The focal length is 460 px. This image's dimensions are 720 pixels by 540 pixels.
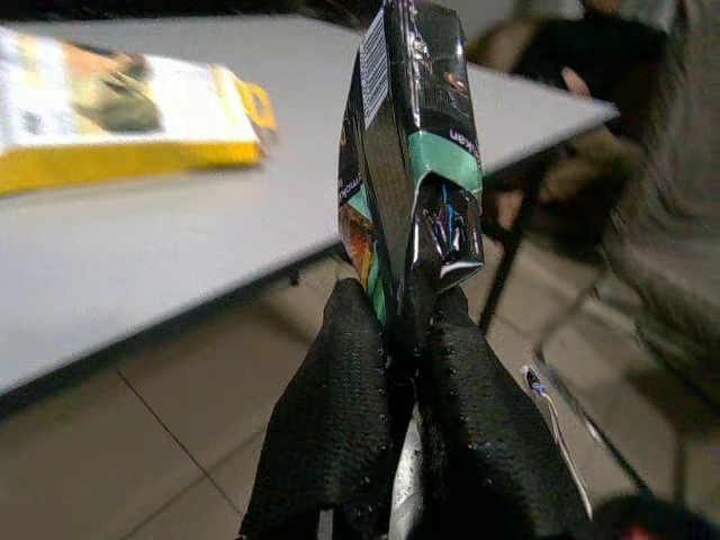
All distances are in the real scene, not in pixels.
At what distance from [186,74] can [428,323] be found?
1.094ft

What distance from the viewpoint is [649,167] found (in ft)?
2.728

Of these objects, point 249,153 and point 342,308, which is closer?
point 342,308

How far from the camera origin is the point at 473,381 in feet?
0.208

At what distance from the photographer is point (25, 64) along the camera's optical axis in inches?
11.14

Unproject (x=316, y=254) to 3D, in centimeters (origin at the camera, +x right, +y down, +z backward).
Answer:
(-2.7, -0.6, -28.1)

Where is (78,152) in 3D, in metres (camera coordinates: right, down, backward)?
(-0.179, -0.071, -0.289)

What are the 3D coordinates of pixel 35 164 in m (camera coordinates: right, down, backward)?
(-0.201, -0.062, -0.282)

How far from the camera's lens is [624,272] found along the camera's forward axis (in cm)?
87.7

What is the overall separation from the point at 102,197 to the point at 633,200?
34.87 inches

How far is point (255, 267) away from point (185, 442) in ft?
2.491

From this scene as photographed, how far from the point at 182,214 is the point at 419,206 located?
0.251 m

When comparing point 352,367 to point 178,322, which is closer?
point 352,367

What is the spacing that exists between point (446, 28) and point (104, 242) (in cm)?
23.3

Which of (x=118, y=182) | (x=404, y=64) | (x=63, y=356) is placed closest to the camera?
(x=404, y=64)

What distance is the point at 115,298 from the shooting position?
224 mm

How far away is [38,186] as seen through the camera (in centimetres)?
29.2

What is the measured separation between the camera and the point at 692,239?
91.7 centimetres

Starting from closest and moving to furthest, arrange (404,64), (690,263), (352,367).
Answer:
(352,367) < (404,64) < (690,263)

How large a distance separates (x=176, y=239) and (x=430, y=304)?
0.762 ft

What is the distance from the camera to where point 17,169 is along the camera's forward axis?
27.9 cm

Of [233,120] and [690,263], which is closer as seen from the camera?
[233,120]

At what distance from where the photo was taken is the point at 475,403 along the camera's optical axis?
6.1 centimetres
